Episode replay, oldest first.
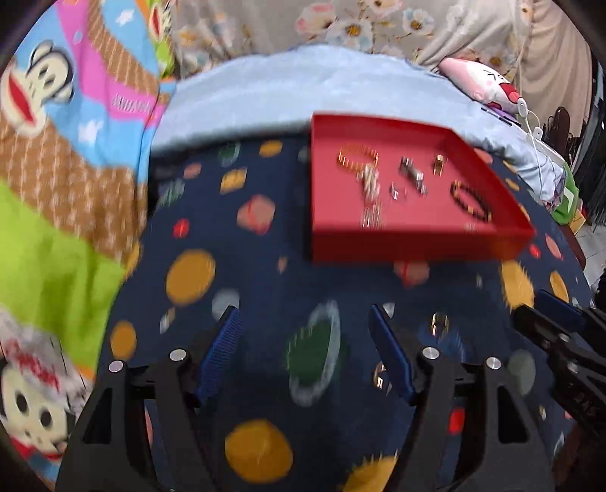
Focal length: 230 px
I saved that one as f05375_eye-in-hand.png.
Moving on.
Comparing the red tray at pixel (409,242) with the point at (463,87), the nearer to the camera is the red tray at pixel (409,242).
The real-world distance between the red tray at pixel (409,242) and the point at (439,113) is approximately 43 cm.
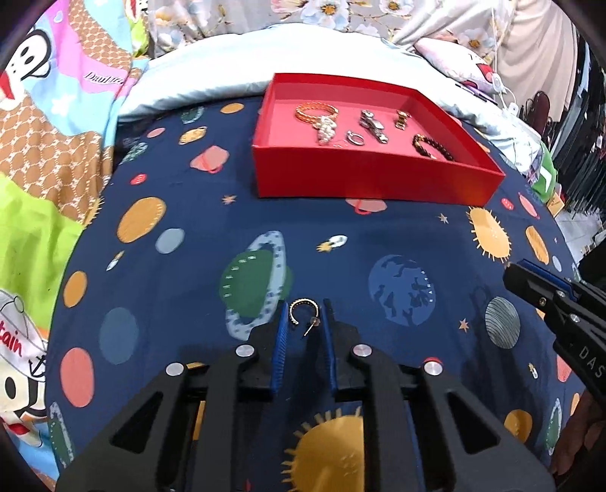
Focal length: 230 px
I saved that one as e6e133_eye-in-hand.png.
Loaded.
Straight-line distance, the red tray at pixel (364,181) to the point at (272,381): 16 cm.
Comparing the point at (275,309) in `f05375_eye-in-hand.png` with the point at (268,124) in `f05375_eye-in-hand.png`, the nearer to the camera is the point at (275,309) in `f05375_eye-in-hand.png`.
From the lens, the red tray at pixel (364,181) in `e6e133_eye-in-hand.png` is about 17 cm away.
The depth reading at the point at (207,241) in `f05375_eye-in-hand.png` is 22 cm.
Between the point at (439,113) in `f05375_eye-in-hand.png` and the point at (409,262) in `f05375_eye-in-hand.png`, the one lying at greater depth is the point at (439,113) in `f05375_eye-in-hand.png`.
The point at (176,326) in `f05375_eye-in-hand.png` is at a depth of 16 cm.
